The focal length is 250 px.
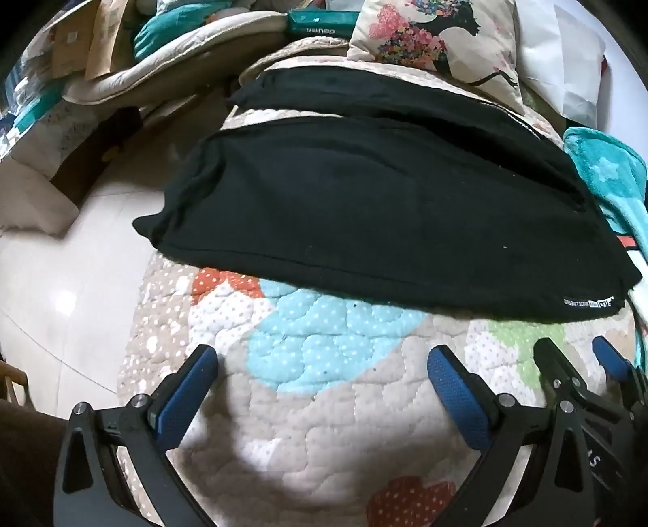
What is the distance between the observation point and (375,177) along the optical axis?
15.6 cm

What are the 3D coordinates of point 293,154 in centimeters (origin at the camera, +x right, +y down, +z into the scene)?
(-2.2, -8.8, 16.8)

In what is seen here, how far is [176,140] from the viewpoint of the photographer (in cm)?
78.8

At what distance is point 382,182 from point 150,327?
170mm

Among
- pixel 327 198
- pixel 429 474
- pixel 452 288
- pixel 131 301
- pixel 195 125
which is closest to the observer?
pixel 429 474

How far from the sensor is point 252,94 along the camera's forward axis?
0.229 m

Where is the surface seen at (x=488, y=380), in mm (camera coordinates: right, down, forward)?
(84, 55, 98)

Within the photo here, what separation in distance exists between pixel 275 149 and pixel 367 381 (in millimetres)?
168

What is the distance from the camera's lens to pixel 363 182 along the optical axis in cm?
15.3

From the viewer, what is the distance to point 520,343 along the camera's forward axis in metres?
0.107

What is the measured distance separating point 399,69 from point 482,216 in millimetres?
322

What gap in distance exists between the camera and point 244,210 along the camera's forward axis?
146 mm

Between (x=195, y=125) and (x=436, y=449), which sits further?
(x=195, y=125)

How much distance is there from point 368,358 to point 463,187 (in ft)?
0.466

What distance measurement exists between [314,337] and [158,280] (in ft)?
0.343

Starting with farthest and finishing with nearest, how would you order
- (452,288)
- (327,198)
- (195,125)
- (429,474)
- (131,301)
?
1. (195,125)
2. (131,301)
3. (327,198)
4. (452,288)
5. (429,474)

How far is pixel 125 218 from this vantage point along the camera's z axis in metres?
0.606

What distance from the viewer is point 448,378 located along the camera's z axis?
85 millimetres

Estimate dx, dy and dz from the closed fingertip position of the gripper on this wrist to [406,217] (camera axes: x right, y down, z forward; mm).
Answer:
(50, -68, 11)

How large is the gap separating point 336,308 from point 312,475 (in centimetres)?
7.9

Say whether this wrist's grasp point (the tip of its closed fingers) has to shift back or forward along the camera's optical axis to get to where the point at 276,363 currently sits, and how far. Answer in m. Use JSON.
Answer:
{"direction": "back", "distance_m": 0.027}

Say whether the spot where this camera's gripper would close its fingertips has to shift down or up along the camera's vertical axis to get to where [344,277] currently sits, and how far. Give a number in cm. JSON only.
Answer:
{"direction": "up", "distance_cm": 3.3}

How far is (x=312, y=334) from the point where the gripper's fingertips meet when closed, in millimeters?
22

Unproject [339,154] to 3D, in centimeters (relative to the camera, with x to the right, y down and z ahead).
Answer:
(1.2, -8.6, 16.6)

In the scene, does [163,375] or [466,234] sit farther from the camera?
[466,234]

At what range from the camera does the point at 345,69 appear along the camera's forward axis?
248mm

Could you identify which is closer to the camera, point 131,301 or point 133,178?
point 131,301
